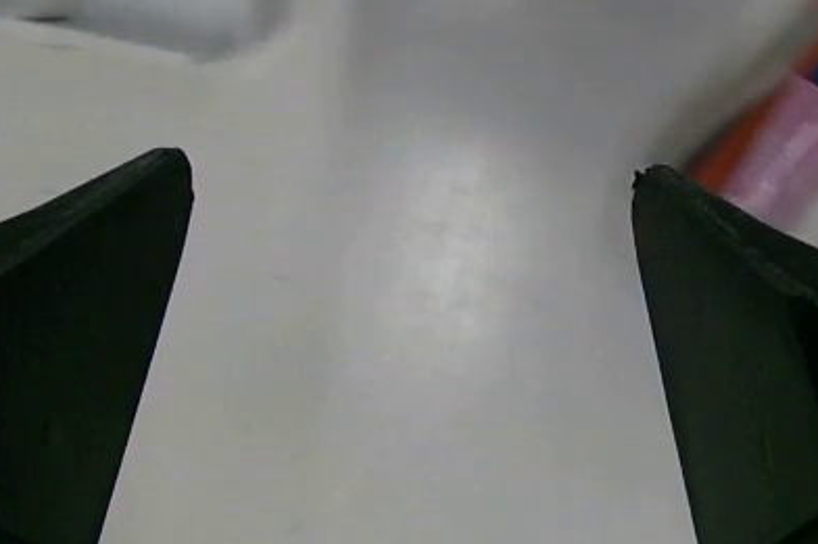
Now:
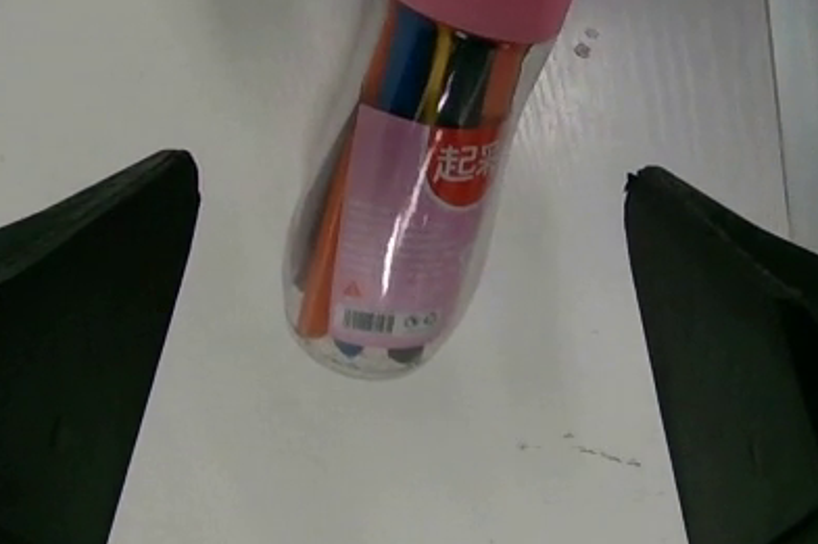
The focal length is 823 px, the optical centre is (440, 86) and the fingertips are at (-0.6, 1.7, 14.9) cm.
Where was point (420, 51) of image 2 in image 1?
out of view
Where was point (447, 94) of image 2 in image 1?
out of view
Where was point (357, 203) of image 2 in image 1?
[765, 134]
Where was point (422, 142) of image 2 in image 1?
out of view
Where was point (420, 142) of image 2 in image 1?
out of view
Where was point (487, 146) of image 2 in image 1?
out of view
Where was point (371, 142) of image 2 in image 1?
[795, 96]
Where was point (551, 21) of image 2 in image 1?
out of view
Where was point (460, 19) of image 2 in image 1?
out of view
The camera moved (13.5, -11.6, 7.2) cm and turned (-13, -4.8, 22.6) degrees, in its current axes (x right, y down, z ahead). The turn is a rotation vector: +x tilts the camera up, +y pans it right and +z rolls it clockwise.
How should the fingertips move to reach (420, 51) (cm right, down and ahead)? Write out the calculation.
Match in image 1: out of view, so can't triangulate
Estimated depth ~ 17.1 cm
Right of the camera = (x - centre x) * depth / focal length = (420 - 440) * 17.1 / 823 = -0.4 cm
Down from the camera = (y - centre y) * depth / focal length = (51 - 86) * 17.1 / 823 = -0.7 cm
Offset = (right, down, depth) - fingertips = (-0.4, -0.7, 17.1) - (-0.6, 1.7, 14.9) = (0.2, -2.4, 2.2) cm
Would closing now pinch that exact spot? no
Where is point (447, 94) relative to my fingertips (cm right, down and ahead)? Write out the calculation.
Match in image 1: out of view, so can't triangulate
Estimated depth ~ 17.1 cm
Right of the camera = (x - centre x) * depth / focal length = (447 - 440) * 17.1 / 823 = 0.1 cm
Down from the camera = (y - centre y) * depth / focal length = (94 - 86) * 17.1 / 823 = 0.2 cm
Offset = (right, down, depth) - fingertips = (0.1, 0.2, 17.1) - (-0.6, 1.7, 14.9) = (0.7, -1.5, 2.2) cm
Would closing now pinch that exact spot? no
